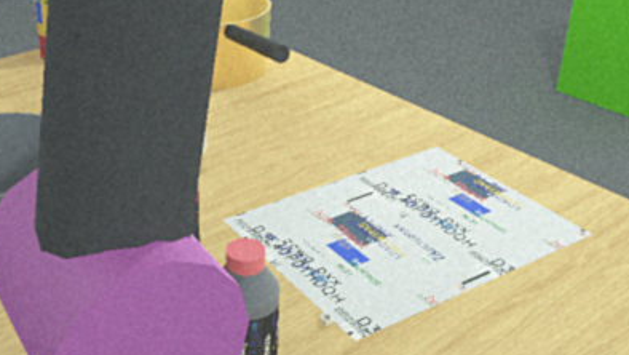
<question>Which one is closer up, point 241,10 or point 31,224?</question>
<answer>point 31,224</answer>
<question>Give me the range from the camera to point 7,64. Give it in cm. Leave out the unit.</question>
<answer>118.5</answer>
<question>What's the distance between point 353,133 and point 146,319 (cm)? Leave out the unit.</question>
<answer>66.9</answer>
